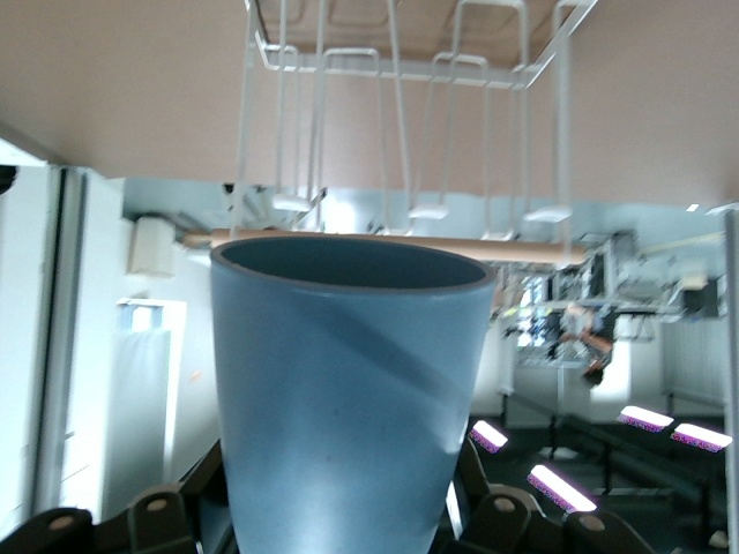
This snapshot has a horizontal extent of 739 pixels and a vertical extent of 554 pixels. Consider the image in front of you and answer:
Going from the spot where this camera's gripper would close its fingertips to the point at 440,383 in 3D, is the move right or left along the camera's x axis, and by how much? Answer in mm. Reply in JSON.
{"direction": "right", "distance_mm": 25}

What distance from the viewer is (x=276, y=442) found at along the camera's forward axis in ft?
0.312

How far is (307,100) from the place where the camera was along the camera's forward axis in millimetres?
443

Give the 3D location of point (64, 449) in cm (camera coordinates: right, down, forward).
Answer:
(-47.5, 25.7, 68.1)

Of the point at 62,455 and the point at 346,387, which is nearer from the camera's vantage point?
the point at 346,387

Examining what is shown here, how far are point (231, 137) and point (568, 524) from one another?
0.546 metres

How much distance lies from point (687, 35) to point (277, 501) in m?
0.417

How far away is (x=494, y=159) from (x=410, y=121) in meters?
0.156

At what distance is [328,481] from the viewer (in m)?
0.095

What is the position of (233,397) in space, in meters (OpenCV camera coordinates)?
(-0.031, 0.026, 0.100)

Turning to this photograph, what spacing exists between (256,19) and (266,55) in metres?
0.039

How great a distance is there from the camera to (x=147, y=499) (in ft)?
0.364

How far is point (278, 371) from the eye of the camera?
9.0cm

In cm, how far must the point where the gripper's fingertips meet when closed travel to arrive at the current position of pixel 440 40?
31.3

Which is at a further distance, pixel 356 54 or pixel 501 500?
pixel 356 54

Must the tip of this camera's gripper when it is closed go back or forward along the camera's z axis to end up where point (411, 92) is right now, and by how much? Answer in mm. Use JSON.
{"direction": "forward", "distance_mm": 258}

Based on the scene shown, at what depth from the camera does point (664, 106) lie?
443mm

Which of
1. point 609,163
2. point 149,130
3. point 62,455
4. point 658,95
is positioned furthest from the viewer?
point 62,455

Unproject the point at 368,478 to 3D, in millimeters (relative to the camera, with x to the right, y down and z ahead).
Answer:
(-1, 42, 95)

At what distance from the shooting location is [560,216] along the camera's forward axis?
28.3cm

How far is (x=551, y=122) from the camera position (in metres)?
0.476

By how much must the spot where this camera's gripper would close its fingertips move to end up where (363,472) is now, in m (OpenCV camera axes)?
(0.008, -0.022, -0.069)

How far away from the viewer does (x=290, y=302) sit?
0.276 feet

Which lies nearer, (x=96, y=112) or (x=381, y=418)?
(x=381, y=418)

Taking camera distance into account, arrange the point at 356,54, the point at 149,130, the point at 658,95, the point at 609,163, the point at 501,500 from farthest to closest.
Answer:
the point at 609,163
the point at 149,130
the point at 658,95
the point at 356,54
the point at 501,500

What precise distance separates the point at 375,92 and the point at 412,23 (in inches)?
4.05

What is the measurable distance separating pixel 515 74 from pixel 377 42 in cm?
12.5
